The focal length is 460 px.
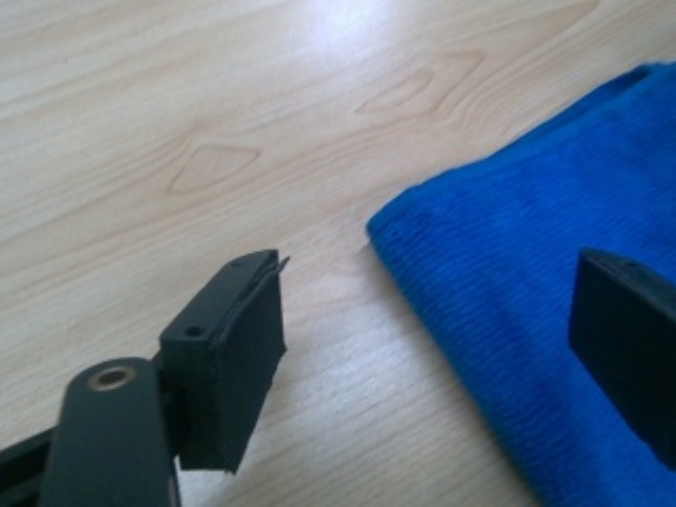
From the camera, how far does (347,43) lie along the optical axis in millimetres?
179

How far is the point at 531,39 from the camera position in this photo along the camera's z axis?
0.185m

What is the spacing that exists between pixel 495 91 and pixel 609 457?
5.08 inches

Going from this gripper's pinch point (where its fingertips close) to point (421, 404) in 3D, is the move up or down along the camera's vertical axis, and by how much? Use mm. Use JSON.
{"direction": "down", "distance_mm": 33}

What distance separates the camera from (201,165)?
15.1 centimetres

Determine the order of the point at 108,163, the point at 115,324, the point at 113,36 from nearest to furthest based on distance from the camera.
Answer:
the point at 115,324, the point at 108,163, the point at 113,36

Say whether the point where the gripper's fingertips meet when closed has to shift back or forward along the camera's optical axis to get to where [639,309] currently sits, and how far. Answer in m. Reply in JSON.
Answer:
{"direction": "back", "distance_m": 0.038}

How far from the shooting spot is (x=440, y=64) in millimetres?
176

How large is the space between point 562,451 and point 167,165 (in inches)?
5.54

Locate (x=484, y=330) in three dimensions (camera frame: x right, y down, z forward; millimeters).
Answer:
(39, 20, 119)

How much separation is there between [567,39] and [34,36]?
0.206m

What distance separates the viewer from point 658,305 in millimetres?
70

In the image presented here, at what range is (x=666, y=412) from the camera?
2.66 inches

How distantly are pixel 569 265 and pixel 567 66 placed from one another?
0.328ft

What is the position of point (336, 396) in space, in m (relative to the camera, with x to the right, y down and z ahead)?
(0.000, 0.037, 0.121)

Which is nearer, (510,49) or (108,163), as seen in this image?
(108,163)

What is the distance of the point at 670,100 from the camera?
14.8cm

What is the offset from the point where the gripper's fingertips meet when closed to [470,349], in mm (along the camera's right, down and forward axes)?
(15, 18, 6)

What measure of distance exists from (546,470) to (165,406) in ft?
0.303

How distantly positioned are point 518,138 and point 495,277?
61mm

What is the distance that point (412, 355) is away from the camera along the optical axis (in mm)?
125

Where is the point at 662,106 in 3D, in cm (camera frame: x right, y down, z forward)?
(11.2, -5.1, 14.8)

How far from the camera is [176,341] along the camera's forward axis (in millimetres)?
67

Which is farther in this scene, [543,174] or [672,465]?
[543,174]

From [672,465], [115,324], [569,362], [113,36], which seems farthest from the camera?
[113,36]

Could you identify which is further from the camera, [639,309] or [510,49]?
[510,49]

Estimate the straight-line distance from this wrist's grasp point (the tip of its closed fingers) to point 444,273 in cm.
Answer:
1.4
